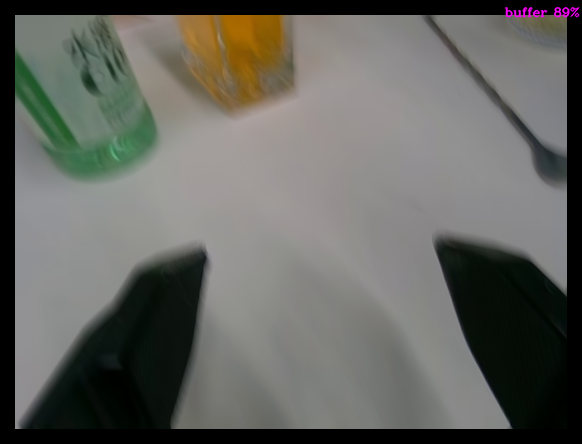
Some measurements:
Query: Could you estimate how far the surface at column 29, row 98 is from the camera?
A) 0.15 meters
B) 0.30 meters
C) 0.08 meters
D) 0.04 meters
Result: A)
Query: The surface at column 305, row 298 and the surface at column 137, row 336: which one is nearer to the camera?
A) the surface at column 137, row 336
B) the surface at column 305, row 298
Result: A)
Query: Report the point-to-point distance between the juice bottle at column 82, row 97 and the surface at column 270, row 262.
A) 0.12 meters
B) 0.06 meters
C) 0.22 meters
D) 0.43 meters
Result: A)
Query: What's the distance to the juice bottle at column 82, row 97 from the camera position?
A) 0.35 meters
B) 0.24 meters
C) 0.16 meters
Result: C)
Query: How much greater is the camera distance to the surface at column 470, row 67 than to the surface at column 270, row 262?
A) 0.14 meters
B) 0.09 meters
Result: B)
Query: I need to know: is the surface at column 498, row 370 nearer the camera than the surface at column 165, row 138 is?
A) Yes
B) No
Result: A)
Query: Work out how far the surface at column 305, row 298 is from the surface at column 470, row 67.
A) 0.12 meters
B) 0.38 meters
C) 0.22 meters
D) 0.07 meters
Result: C)
